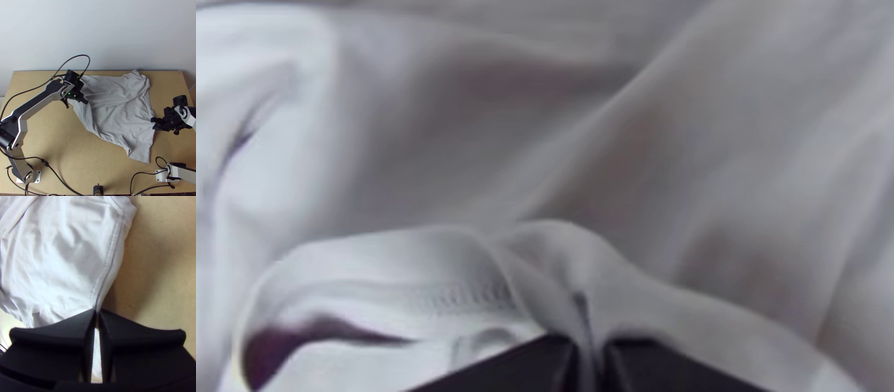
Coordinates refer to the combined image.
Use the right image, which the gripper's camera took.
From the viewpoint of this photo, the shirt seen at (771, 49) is 231 millimetres away.
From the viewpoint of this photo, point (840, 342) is 197 millimetres away.
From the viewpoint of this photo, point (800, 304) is 202 millimetres away.
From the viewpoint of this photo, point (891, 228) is 207 millimetres away.
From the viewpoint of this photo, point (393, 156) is 222 millimetres away.
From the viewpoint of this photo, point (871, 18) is 234 millimetres away.
